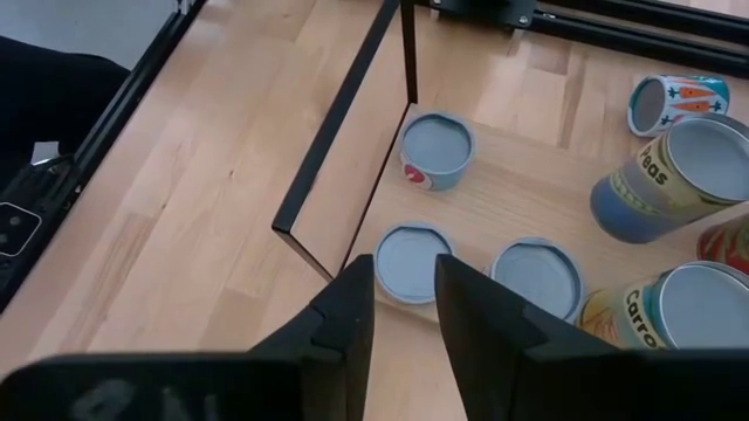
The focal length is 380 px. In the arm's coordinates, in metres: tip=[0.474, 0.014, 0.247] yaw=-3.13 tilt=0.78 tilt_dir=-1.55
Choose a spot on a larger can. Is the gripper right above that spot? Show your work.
Larger can: pixel (682, 180)
Going straight down, the gripper lands at: (388, 345)
Offset right in the picture: about 0.185 m
Offset up in the picture: about 0.087 m
Picture right, in the arm's axes = (cos(yaw), sin(yaw)) = (cos(-3.13), sin(-3.13)) = (-1.000, -0.012)
Picture up, in the arm's axes = (-sin(yaw), cos(yaw)) = (0.012, -1.000)
Move = offset right * picture right + offset up * picture up = 0.185 * (-1.000, -0.012) + 0.087 * (0.012, -1.000) = (-0.184, -0.089) m
Target = tip + move = (0.474, 0.014) + (-0.184, -0.089) = (0.290, -0.075) m
Length of the move = sqrt((-0.184)^2 + (-0.089)^2) = 0.204 m
Lined up (within 0.02 m)? 0.204 >= 0.02, so no
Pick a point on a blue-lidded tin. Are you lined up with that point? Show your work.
Blue-lidded tin: pixel (438, 144)
Going straight down, the gripper lands at: (388, 345)
Offset right in the picture: about 0.045 m
Offset up in the picture: about 0.162 m
Picture right, in the arm's axes = (cos(yaw), sin(yaw)) = (cos(-3.13), sin(-3.13)) = (-1.000, -0.012)
Picture up, in the arm's axes = (-sin(yaw), cos(yaw)) = (0.012, -1.000)
Move = offset right * picture right + offset up * picture up = 0.045 * (-1.000, -0.012) + 0.162 * (0.012, -1.000) = (-0.043, -0.163) m
Target = tip + move = (0.474, 0.014) + (-0.043, -0.163) = (0.431, -0.149) m
Length of the move = sqrt((-0.043)^2 + (-0.163)^2) = 0.169 m
Lined up (within 0.02 m)? 0.169 >= 0.02, so no
